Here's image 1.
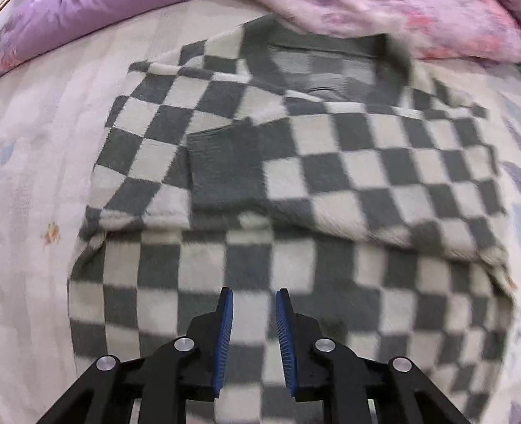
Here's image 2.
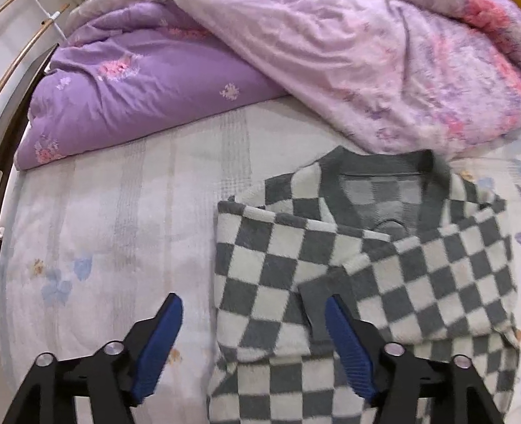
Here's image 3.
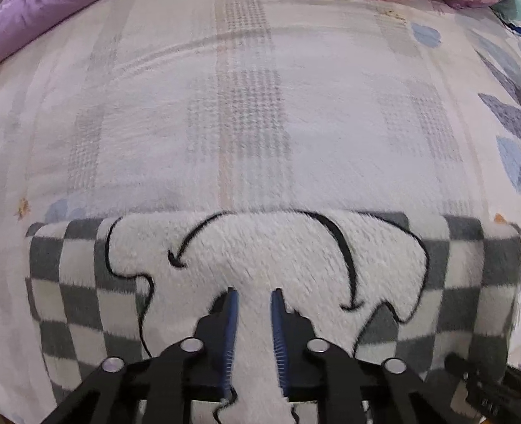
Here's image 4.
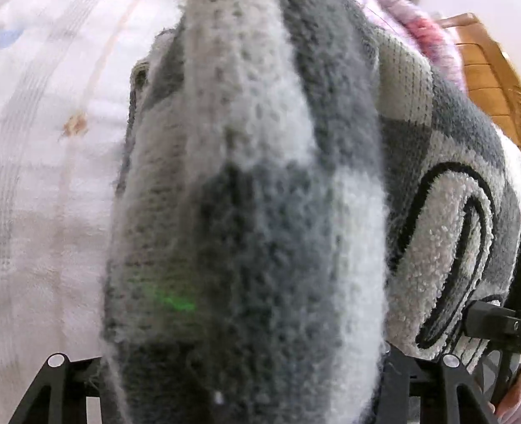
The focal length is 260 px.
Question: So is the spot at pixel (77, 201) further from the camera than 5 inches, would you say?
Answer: yes

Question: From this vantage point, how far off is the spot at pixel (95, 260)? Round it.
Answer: 9 inches

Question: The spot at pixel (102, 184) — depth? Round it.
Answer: 9 inches

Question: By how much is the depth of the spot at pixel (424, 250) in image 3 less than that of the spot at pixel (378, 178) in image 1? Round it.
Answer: 3 inches

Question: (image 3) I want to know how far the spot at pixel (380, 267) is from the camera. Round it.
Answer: 7 inches

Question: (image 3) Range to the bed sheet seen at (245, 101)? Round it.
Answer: 11 inches

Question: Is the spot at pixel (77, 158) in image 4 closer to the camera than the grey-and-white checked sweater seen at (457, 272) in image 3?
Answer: no

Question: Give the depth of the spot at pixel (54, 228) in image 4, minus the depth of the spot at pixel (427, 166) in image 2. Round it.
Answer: -7 inches

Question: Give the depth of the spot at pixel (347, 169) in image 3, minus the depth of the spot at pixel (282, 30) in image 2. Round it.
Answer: -5 inches

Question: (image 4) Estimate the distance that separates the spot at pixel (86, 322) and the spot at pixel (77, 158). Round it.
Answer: 7 inches

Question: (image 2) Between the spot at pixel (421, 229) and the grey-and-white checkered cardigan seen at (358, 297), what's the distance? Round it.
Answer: 6 inches

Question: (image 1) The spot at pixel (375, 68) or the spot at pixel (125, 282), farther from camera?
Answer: the spot at pixel (375, 68)

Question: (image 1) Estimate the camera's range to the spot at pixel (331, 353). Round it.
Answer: 3 inches

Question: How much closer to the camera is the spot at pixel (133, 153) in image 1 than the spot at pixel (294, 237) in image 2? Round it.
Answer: 4 inches

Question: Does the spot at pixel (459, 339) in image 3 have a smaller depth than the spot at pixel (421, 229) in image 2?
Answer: yes

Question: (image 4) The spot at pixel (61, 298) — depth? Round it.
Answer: 8 inches

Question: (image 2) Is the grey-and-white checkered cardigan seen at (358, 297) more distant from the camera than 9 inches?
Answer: yes

